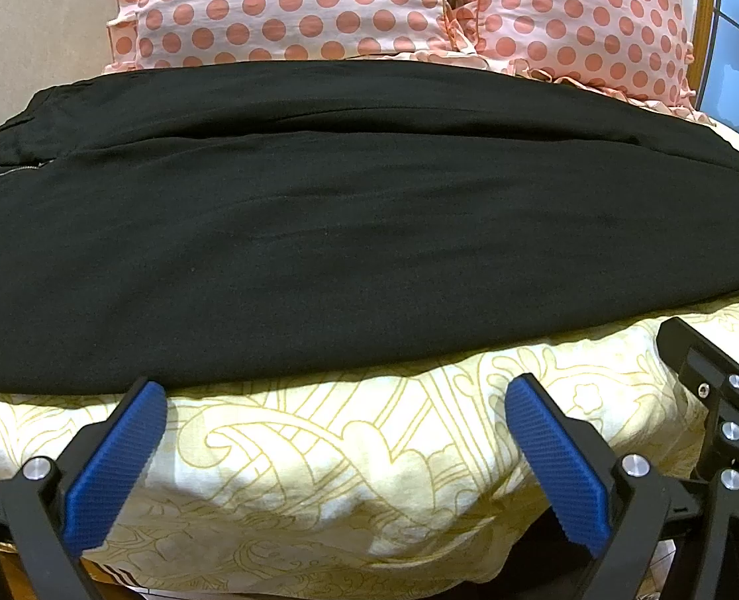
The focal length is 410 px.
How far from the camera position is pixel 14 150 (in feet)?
0.793

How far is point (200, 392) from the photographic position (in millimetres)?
115

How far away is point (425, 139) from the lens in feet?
0.802

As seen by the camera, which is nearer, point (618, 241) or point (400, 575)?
point (400, 575)

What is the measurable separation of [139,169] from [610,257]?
0.839 feet

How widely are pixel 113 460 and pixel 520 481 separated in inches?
4.33

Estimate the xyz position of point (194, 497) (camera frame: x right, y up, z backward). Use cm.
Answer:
(-4.7, -5.5, -9.5)

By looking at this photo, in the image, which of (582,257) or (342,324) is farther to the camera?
(582,257)

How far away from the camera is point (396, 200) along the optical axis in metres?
0.186

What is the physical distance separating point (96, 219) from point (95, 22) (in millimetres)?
571

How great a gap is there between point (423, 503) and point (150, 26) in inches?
21.88

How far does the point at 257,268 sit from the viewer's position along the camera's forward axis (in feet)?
0.493

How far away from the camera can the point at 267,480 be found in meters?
0.097

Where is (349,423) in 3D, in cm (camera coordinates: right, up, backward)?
(-0.5, -3.5, -11.0)

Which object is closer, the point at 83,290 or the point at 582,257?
the point at 83,290

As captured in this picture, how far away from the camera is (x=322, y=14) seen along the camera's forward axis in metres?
0.391

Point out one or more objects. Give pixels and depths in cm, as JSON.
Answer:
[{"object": "pants", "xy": [314, 234], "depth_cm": 16.6}, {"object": "bed", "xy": [340, 464], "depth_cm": 10.1}]

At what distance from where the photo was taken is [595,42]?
40.9 centimetres
